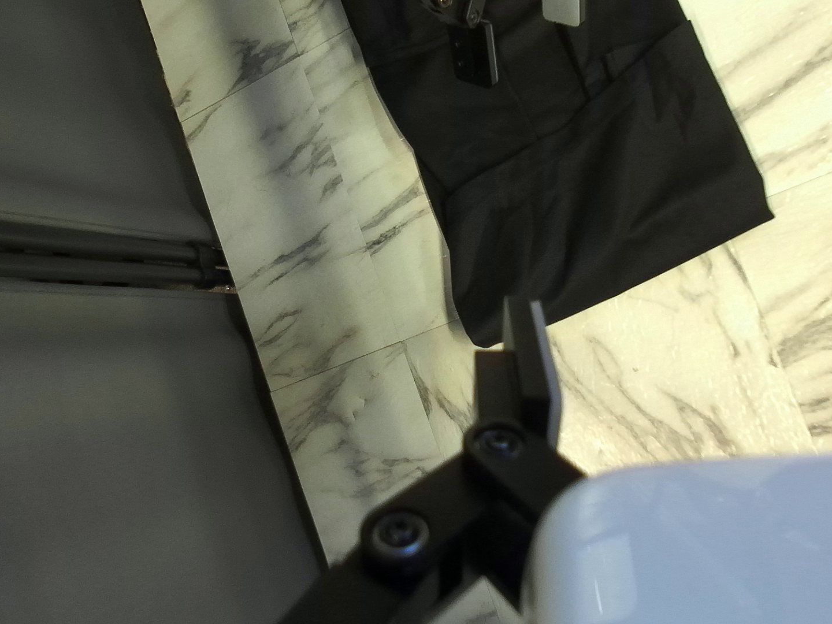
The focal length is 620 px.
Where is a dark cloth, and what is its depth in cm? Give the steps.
Location: (590, 172)
Edges: (420, 171), (707, 64)
Span in pixels = sqrt((707 - 420)^2 + (171 - 64)^2) = 306 px
Physical span: about 26.0 cm
Distance = focal length * physical span / span in pixels = 620 * 26.0 / 306 = 52.7 cm
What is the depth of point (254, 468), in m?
0.615
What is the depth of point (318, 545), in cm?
64.2
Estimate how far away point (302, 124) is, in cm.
63.4
